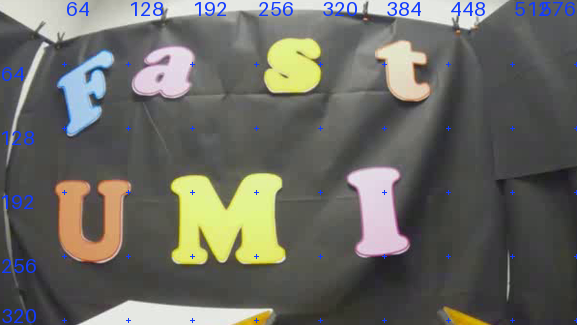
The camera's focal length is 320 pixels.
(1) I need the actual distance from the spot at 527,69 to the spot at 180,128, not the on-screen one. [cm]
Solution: 110.9 centimetres
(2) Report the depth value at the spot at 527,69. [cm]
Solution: 71.7 centimetres
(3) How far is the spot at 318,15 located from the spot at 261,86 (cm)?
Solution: 39.6 centimetres
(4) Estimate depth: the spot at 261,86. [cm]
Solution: 98.0 centimetres
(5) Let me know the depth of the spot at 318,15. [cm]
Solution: 104.4 centimetres
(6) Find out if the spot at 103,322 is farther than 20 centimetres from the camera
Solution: yes
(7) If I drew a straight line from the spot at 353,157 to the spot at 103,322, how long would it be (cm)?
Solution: 85.3 centimetres
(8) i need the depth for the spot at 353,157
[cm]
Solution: 92.8 centimetres
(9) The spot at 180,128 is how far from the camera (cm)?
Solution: 93.9 centimetres
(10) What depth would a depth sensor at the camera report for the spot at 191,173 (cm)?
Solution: 91.0 centimetres
